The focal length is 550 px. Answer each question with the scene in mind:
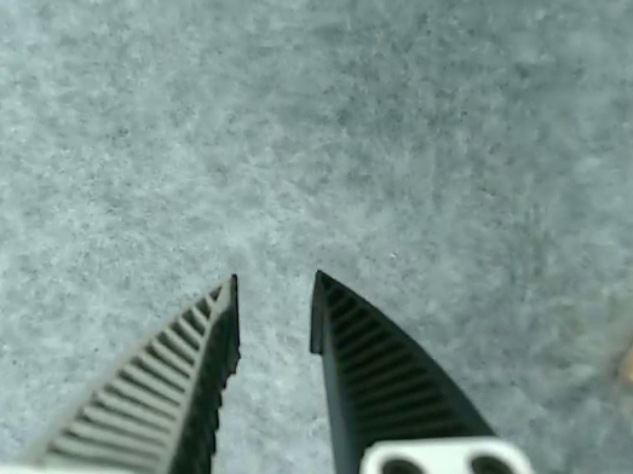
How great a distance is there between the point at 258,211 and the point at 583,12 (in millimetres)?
115

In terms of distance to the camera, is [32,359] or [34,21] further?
[32,359]

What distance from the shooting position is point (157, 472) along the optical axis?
7.5cm

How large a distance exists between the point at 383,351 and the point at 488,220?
0.301 feet

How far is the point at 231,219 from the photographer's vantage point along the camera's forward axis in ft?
0.58

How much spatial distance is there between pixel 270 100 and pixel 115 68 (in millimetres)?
48

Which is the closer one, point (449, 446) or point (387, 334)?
point (449, 446)

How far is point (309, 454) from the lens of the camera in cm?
19.7

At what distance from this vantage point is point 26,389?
0.617 feet

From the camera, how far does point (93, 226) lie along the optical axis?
176 millimetres

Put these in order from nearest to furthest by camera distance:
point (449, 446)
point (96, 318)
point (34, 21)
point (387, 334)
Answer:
point (449, 446) → point (387, 334) → point (34, 21) → point (96, 318)

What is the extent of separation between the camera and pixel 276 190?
6.90 inches

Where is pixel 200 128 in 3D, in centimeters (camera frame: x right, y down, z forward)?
(-3.7, -3.4, 17.0)

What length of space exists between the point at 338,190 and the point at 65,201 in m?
0.09

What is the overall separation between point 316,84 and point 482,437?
4.64 inches

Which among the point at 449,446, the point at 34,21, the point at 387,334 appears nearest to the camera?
the point at 449,446

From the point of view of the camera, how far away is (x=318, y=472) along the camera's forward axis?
0.650ft

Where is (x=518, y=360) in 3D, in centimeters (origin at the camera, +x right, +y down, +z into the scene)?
(6.8, 4.2, 18.9)

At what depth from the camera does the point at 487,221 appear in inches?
7.06

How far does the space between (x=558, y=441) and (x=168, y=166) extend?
0.536 feet

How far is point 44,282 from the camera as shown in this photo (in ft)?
0.59

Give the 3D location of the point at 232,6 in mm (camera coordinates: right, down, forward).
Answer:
(-25, -69, 162)

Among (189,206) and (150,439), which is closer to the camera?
(150,439)
